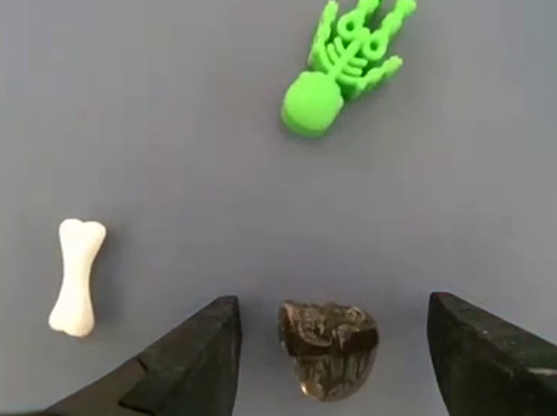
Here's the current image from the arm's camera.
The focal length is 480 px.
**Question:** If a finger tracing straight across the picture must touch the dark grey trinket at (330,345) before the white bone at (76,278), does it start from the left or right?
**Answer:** right

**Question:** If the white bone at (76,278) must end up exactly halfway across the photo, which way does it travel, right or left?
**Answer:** right

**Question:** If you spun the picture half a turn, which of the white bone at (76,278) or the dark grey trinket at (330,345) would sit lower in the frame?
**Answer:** the white bone

